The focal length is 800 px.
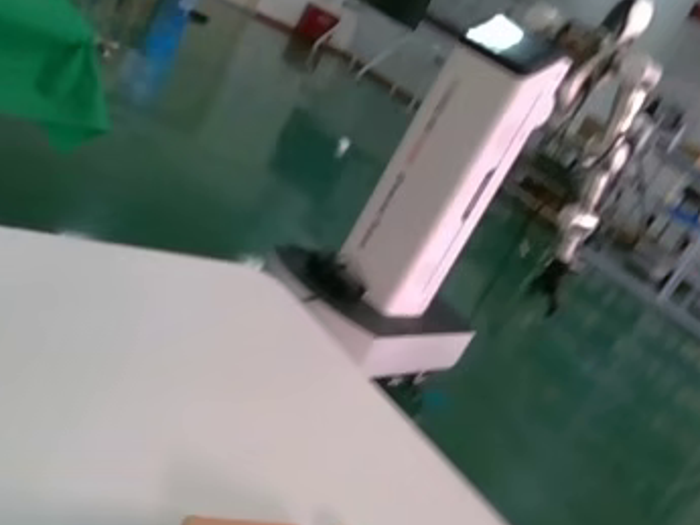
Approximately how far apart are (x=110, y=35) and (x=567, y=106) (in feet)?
10.68

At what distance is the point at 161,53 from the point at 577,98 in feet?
10.59

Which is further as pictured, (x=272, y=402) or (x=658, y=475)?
(x=658, y=475)

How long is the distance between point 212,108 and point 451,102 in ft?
8.28

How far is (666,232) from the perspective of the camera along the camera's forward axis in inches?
178.51

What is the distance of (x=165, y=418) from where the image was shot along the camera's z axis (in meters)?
0.64

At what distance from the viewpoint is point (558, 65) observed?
80.32 inches

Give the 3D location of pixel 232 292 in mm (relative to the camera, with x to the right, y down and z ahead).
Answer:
(-130, 34, 901)

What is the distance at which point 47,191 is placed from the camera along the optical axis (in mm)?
2652

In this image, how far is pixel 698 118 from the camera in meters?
4.70

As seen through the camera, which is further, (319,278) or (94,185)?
(94,185)

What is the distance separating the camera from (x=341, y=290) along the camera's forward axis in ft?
7.01

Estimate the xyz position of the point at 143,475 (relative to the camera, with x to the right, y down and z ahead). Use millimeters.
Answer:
(-145, 151, 570)

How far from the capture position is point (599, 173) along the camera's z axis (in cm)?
231.4

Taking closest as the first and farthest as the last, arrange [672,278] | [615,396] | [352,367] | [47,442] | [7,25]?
[47,442] < [352,367] < [7,25] < [615,396] < [672,278]

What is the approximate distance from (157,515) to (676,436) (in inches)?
116.12

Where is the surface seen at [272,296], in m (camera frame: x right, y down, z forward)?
(-0.089, 0.040, 0.938)

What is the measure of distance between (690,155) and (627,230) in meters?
0.57

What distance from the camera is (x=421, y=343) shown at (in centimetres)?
213.5

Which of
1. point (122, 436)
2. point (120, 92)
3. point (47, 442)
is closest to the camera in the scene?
point (47, 442)

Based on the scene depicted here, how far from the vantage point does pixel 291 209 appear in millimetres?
3509

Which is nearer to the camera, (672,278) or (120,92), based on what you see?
(120,92)

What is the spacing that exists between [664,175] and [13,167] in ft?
11.46
